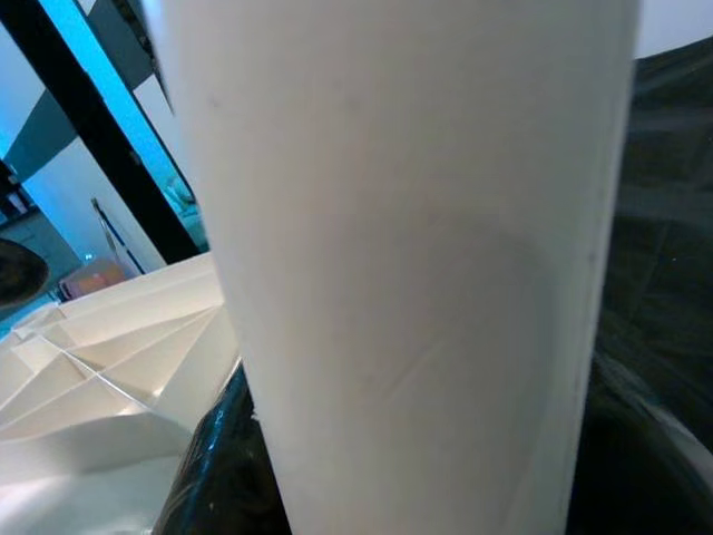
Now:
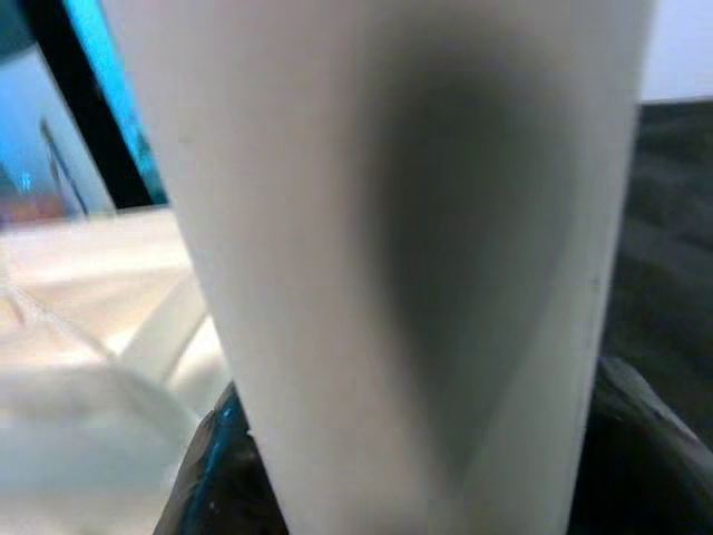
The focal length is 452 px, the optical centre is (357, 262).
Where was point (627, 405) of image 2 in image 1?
on the gripper
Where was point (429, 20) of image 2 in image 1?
out of view
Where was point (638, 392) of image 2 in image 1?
on the gripper
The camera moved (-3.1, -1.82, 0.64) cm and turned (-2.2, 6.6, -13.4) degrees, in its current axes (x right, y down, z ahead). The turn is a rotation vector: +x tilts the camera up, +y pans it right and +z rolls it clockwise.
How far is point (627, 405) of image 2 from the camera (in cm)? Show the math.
Match in image 1: it moves with the camera, so can't triangulate
Depth by eye ~ 6.3 cm
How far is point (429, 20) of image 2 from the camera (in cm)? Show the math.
Match in image 1: out of view, so can't triangulate
Depth by eye ~ 3.4 cm
